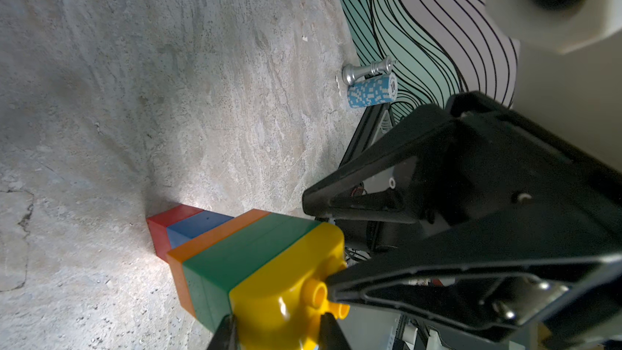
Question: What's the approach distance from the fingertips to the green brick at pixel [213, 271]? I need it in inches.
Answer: about 0.6 inches

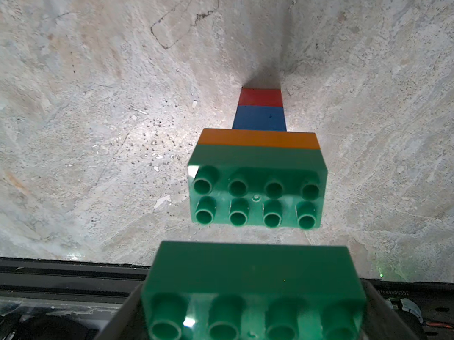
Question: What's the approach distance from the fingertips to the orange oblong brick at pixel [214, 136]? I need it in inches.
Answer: about 2.9 inches

